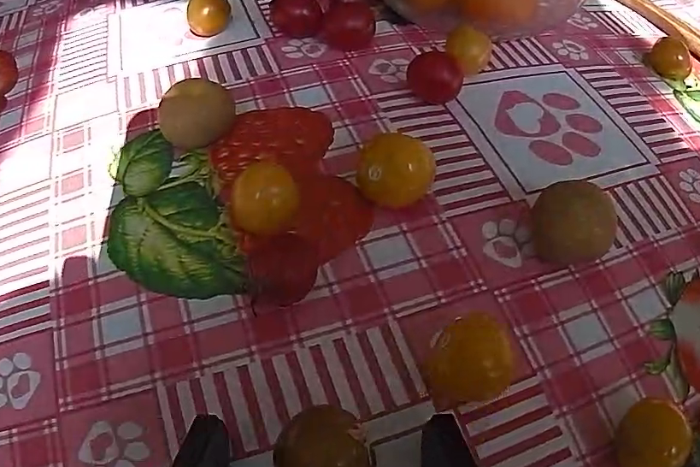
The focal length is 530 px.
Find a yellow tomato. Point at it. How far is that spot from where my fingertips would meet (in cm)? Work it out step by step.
Where the fingertips would meet: at (322, 429), depth ≈ 13.1 cm
Yellow tomato: at (397, 164), depth ≈ 15.0 cm
Forward = object depth − fingertip depth = 15.0 − 13.1 = 1.9 cm
Right of the fingertips ≈ 2.2 cm
Down from the fingertips ≈ -7.2 cm
Straight-line distance = √(forward² + right² + down²) = √(1.9² + 2.2² + (-7.2)²) = 7.8 cm
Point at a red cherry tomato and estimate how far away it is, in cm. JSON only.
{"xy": [435, 79], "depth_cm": 18.0}
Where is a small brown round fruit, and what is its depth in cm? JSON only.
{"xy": [320, 454], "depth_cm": 10.7}
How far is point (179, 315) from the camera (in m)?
0.145
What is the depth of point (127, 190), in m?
0.171
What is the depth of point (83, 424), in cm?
12.8
